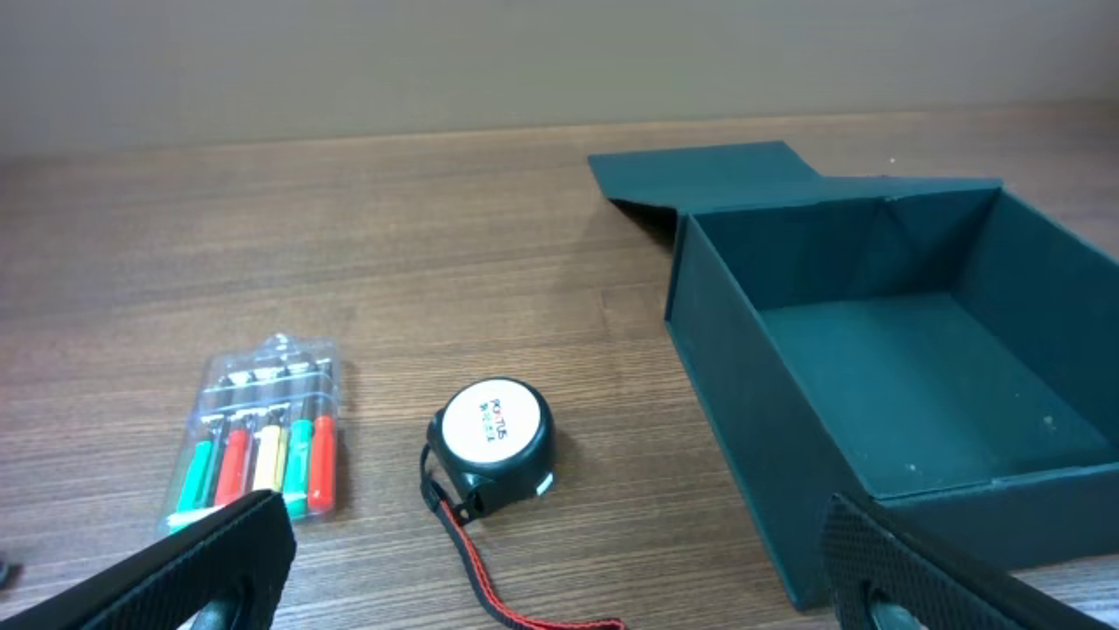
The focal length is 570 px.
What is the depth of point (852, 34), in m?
0.568
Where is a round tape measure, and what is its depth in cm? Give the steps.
Position in the image: (492, 440)
Edge pixels: (472, 384), (516, 500)
Size in pixels = sqrt((516 - 472)^2 + (500 - 384)^2) = 124 px
Real size: about 5.7 cm
Distance from the camera = focal length * real size / size in pixels = 570 * 5.7 / 124 = 26.2 cm
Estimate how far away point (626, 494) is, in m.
0.267
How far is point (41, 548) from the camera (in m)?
0.247
